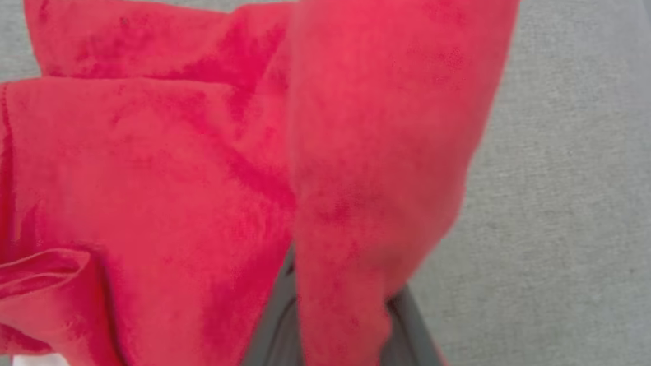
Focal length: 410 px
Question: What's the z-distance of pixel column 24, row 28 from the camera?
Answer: ~20.2 cm

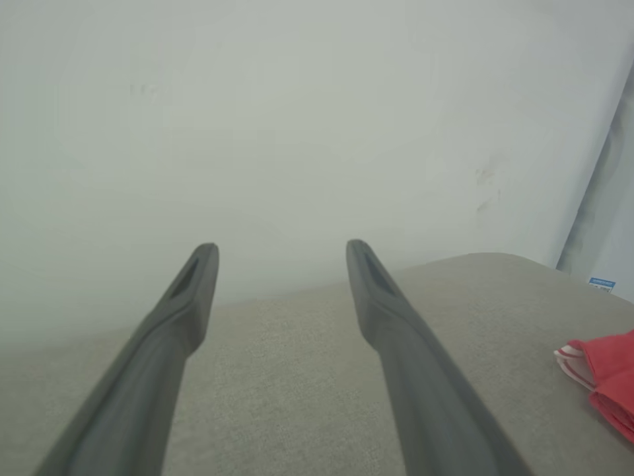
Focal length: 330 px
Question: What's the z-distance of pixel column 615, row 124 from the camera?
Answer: ~98.3 cm

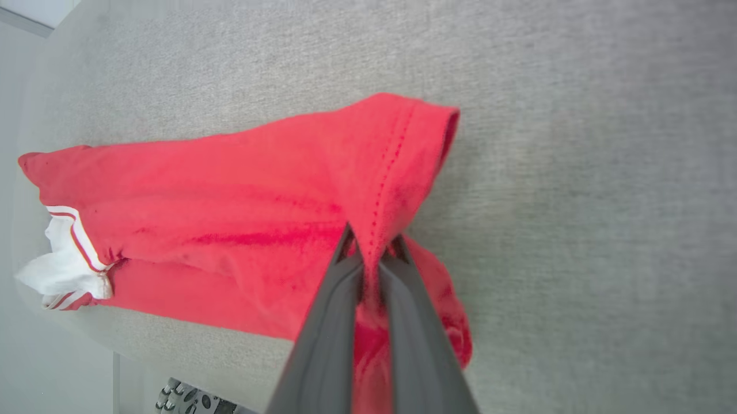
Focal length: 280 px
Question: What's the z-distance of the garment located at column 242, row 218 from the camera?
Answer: ~18.2 cm

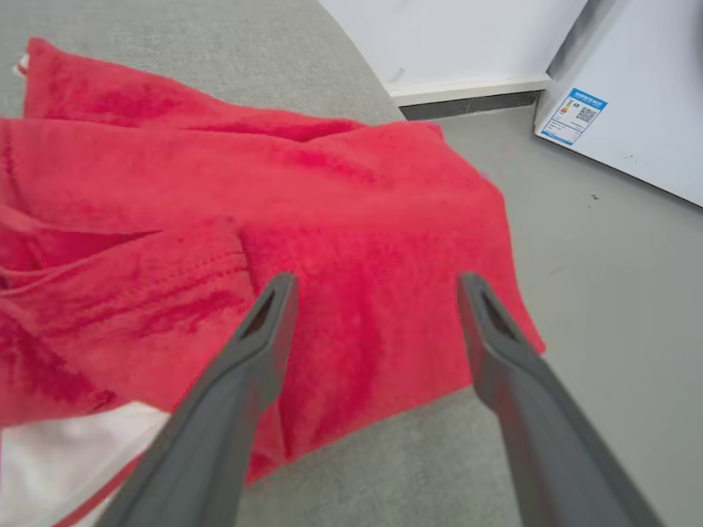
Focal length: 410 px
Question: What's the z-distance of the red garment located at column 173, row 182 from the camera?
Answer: ~15.9 cm

